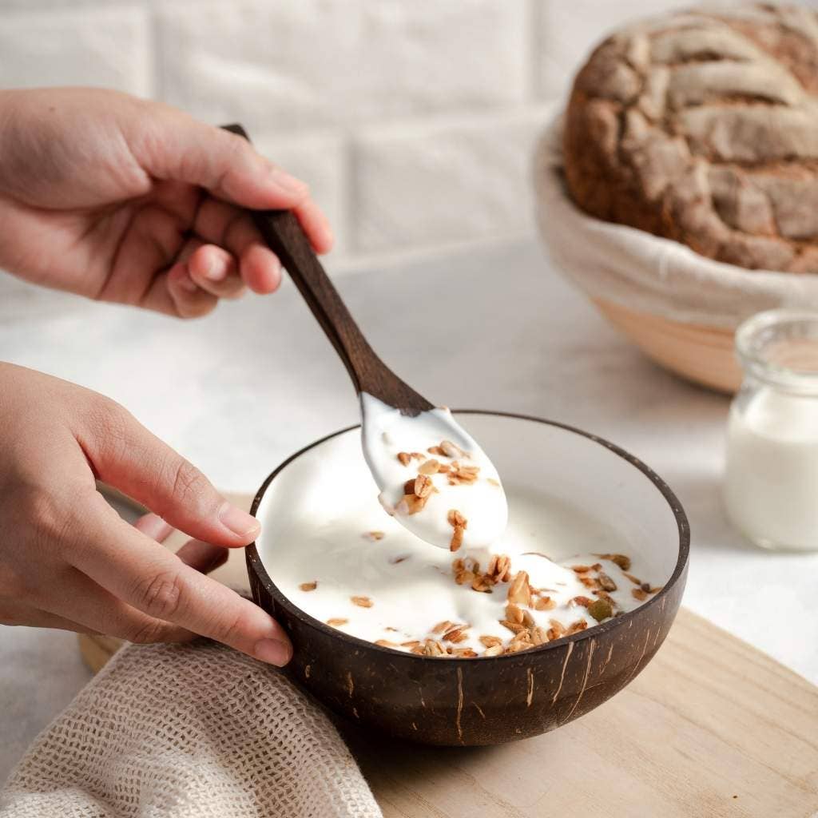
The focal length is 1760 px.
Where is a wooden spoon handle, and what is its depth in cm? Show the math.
Pixel: (331, 306)
Edges: (225, 127), (409, 409)
Size in the image = sqrt((409 - 225)^2 + (409 - 127)^2) = 337 px
Real size ≈ 11.3 cm
Distance = focal length * real size / size in the image = 1760 * 11.3 / 337 = 59.0 cm
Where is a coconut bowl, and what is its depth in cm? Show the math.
Pixel: (502, 677)
Edges: (290, 663), (688, 536)
Size in the image = sqrt((688 - 290)^2 + (663 - 536)^2) = 418 px
Real size ≈ 11.5 cm
Distance = focal length * real size / size in the image = 1760 * 11.5 / 418 = 48.4 cm
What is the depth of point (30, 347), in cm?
78.8
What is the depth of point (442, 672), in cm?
46.5
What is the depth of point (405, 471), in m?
0.543
